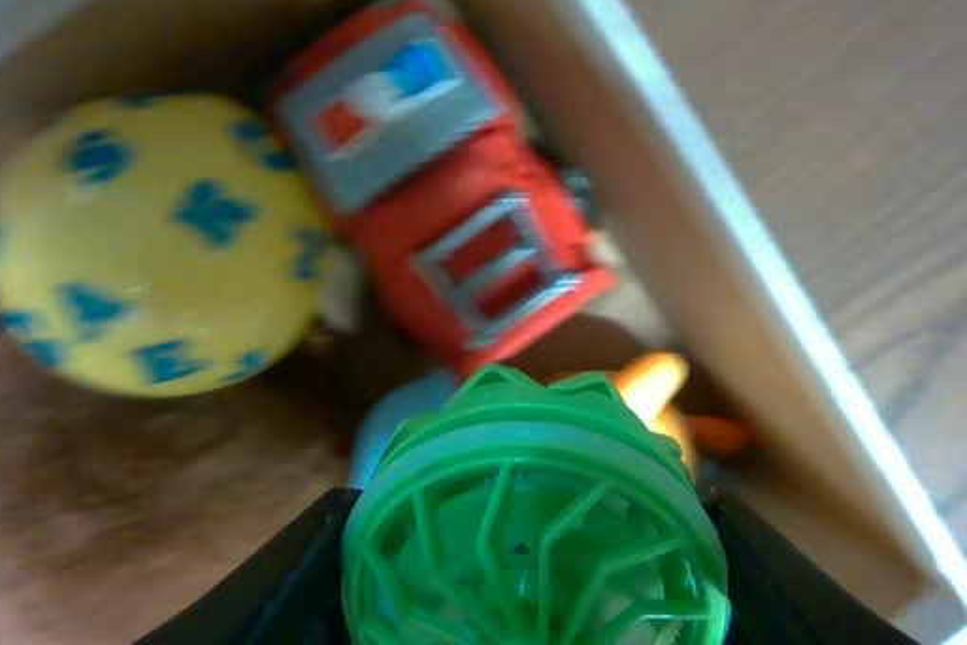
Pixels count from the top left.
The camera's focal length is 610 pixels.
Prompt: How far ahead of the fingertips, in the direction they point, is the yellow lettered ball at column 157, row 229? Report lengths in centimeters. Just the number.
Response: 3.1

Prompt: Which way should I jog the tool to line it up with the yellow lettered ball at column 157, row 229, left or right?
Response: left

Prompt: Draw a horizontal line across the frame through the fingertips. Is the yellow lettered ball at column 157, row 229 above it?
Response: yes

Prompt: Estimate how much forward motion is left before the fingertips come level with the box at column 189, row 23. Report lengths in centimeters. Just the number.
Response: 6.8

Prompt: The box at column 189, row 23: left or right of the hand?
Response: left

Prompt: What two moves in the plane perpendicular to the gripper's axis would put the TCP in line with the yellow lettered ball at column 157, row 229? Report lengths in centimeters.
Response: 6.3 left; 3.7 up

